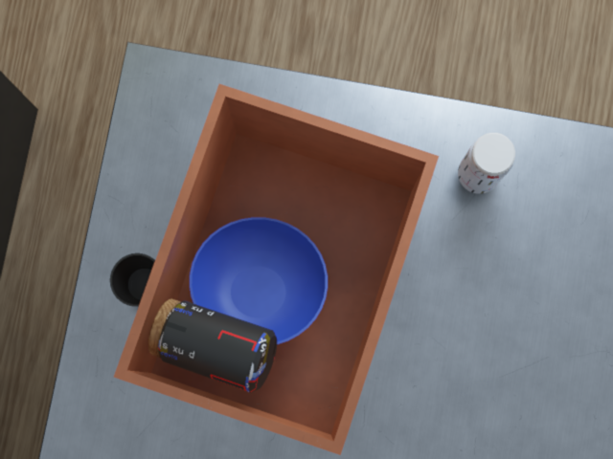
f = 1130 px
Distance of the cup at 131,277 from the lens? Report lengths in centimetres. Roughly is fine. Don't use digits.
One hundred sixty-five centimetres.
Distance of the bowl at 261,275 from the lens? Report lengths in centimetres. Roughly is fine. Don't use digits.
One hundred fifty-nine centimetres.
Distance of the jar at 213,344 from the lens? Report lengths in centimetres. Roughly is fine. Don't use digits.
One hundred forty-two centimetres.
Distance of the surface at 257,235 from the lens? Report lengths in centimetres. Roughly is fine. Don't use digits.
One hundred fifty-nine centimetres.
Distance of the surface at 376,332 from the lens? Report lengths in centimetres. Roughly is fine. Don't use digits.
One hundred forty-three centimetres.
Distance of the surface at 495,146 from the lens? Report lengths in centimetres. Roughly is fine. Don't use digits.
One hundred fifty-three centimetres.
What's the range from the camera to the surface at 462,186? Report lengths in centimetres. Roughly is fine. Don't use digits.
One hundred sixty-eight centimetres.
